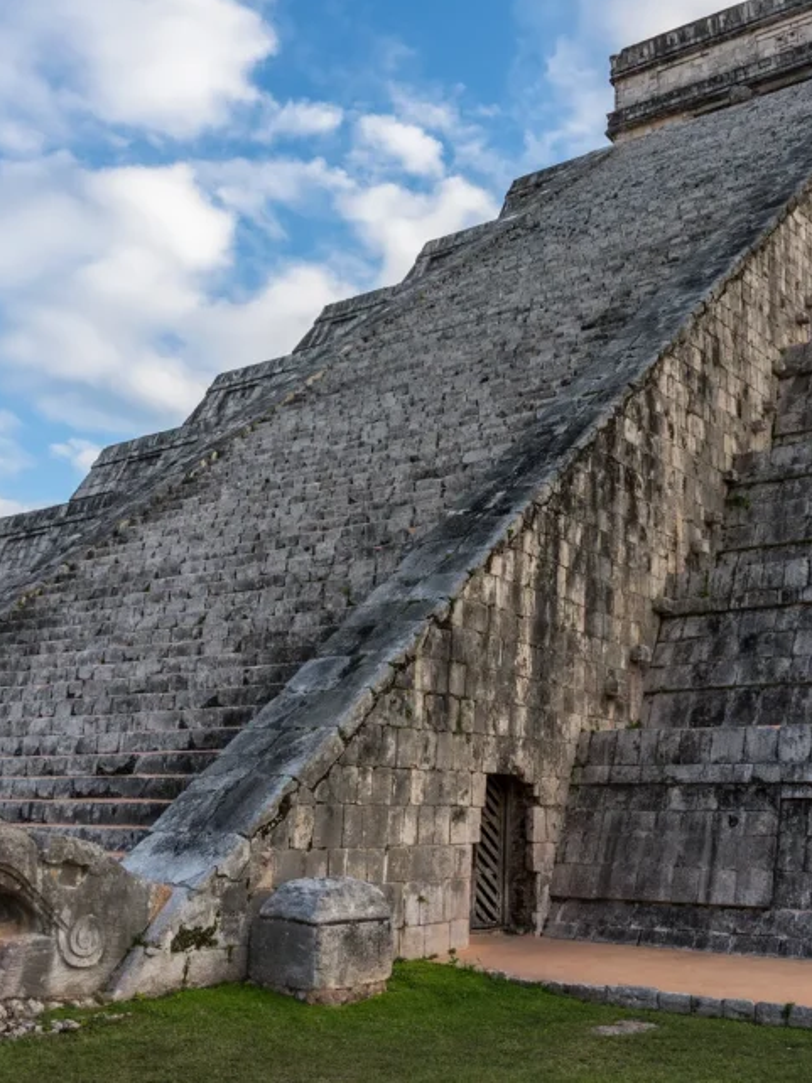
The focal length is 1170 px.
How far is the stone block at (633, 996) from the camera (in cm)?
646.1
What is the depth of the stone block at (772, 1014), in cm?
600.8
